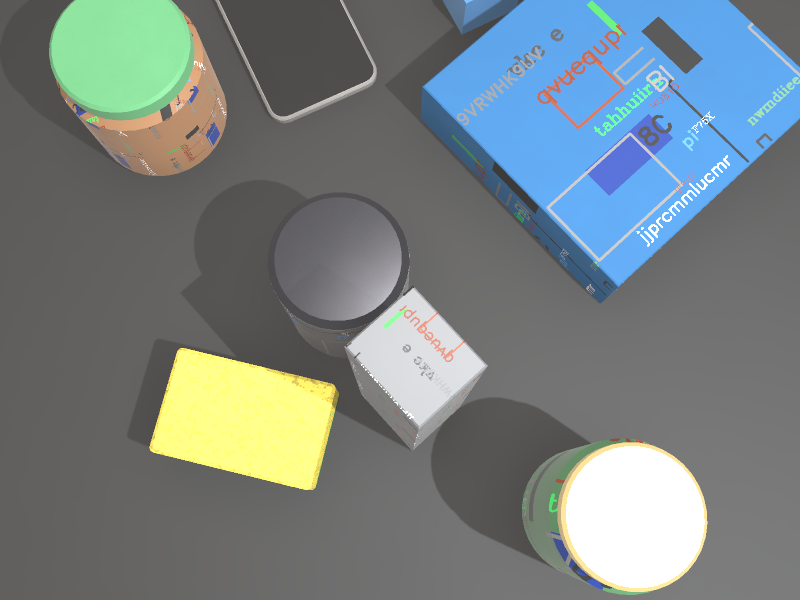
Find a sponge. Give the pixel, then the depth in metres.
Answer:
(245,419), 0.546 metres

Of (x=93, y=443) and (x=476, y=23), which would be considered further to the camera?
(x=476, y=23)

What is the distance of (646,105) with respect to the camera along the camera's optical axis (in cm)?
57.4

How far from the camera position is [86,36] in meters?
0.526

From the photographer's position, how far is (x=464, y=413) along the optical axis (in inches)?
23.14

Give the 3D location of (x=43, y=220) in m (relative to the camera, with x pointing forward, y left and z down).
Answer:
(0.612, 0.228, -0.051)

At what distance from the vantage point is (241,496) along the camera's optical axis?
0.578m

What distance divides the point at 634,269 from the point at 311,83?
0.240 meters

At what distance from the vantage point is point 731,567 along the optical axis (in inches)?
22.43

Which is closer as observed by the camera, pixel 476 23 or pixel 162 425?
pixel 162 425

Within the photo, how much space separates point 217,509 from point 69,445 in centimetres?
9.9

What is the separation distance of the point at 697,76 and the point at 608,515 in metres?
0.282

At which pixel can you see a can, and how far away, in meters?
[337, 267], 0.493 meters

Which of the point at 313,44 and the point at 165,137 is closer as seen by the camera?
the point at 165,137

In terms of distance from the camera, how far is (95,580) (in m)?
0.568

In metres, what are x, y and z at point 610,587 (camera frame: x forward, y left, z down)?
(0.459, -0.101, 0.138)

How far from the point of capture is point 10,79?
63.2 centimetres

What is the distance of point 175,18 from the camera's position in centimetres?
52.9

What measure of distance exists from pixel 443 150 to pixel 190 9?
0.644 ft
